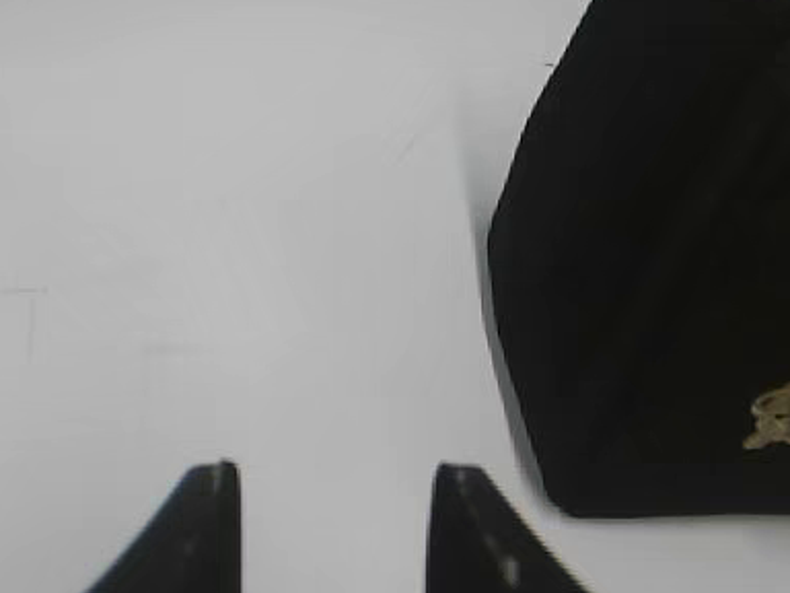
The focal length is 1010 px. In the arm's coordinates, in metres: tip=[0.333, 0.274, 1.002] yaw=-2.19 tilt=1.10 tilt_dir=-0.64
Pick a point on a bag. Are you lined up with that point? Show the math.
Bag: pixel (684, 215)
Where the gripper would land if it went straight down: below the image
Gap right in the image ≈ 0.087 m
Gap up in the image ≈ 0.116 m
Image right, in the arm's axes = (cos(yaw), sin(yaw)) = (cos(-2.19), sin(-2.19)) = (-0.580, -0.814)
Image up, in the arm's axes = (-sin(yaw), cos(yaw)) = (0.814, -0.580)
Move = gap right * image right + gap up * image up = 0.087 * (-0.580, -0.814) + 0.116 * (0.814, -0.580) = (0.044, -0.138) m
Goal = tip + move = (0.333, 0.274) + (0.044, -0.138) = (0.377, 0.136) m
Length of the move = sqrt(0.044^2 + (-0.138)^2) = 0.145 m
Lined up (within 0.02 m)? 0.145 >= 0.02, so no
